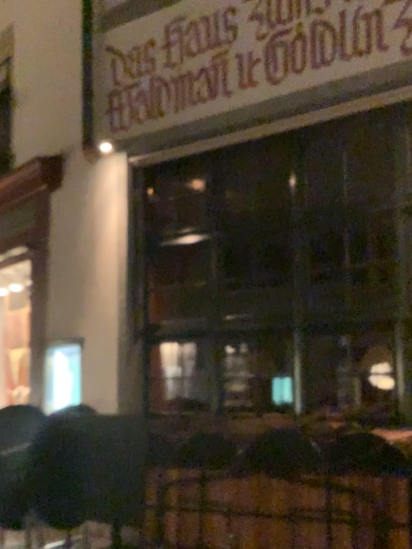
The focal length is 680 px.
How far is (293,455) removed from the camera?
4.11 m

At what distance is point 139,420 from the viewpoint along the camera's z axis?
485 centimetres

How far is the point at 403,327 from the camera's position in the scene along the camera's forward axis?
4.86 m

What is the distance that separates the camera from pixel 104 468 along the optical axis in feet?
16.2

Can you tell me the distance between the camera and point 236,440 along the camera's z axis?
15.1ft

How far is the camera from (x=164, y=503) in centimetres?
444

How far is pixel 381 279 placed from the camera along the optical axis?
4.98 m

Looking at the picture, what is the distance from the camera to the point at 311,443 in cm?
414

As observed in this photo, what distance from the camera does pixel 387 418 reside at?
4.71 m
